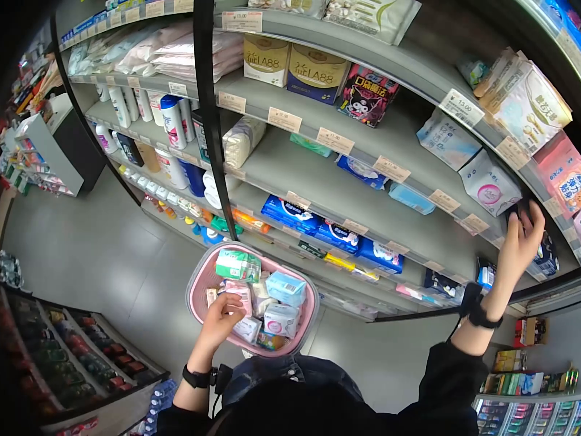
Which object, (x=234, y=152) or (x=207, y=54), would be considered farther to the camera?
(x=234, y=152)

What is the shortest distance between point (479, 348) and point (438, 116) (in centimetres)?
42.6

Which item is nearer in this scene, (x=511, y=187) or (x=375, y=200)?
(x=511, y=187)

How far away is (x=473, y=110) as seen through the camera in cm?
16.9

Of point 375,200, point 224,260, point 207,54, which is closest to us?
point 207,54

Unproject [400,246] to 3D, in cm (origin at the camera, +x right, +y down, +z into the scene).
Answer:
(25.6, 6.5, 47.4)

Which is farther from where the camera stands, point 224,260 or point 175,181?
point 175,181

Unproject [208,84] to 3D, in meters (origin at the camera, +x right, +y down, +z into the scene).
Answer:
(-0.138, -0.212, 0.295)

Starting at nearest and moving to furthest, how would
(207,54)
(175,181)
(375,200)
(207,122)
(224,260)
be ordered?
(207,54) → (207,122) → (375,200) → (224,260) → (175,181)

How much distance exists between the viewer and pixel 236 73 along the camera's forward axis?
0.363 m

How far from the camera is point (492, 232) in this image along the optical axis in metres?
0.293

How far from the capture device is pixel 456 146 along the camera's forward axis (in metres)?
0.305

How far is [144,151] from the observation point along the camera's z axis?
2.247ft

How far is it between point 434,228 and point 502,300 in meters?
0.323

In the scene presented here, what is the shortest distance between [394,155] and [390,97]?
96mm

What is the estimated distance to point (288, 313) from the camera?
2.137 ft

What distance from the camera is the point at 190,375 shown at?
31.4 cm

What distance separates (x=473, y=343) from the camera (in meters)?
0.239

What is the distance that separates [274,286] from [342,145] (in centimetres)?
51.5

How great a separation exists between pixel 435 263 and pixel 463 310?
17.8 centimetres

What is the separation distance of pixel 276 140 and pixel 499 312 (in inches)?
24.52

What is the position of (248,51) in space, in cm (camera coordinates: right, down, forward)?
(-8.5, -29.5, 31.2)

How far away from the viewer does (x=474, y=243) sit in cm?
50.3
